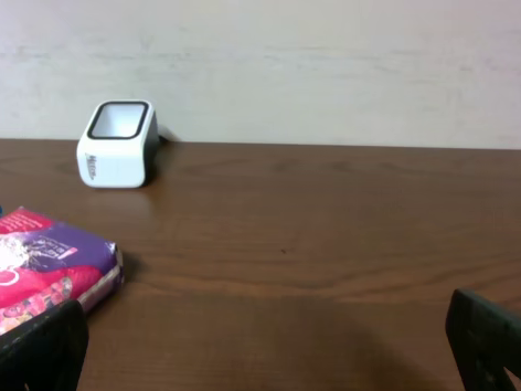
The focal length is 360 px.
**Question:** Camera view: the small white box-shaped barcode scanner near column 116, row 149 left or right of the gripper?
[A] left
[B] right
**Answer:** [A]

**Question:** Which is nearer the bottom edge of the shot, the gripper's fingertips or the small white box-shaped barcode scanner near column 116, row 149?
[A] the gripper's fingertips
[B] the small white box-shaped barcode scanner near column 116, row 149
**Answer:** [A]

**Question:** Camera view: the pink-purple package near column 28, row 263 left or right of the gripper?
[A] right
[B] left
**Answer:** [B]

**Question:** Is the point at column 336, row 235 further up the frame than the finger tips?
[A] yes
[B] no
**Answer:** [A]

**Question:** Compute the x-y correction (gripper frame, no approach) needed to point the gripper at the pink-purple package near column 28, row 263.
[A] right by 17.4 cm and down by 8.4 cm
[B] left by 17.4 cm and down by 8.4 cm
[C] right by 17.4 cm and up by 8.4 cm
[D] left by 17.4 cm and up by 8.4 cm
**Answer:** [B]

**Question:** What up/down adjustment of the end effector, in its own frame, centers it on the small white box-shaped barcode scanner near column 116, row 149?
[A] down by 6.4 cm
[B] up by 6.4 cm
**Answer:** [A]

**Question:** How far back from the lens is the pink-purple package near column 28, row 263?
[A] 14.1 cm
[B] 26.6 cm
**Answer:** [B]

